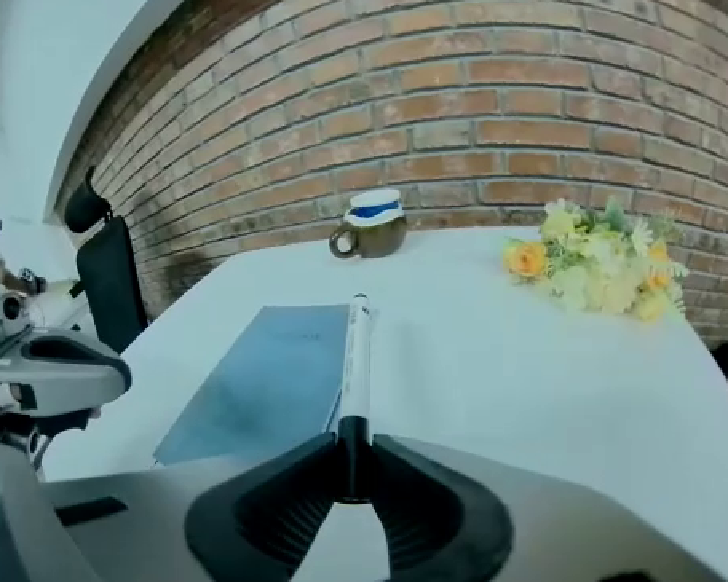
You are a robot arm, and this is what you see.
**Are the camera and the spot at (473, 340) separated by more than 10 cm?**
Yes.

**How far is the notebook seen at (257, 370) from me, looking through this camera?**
Close to 21.5 cm.

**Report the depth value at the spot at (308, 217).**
That's 61.6 cm.

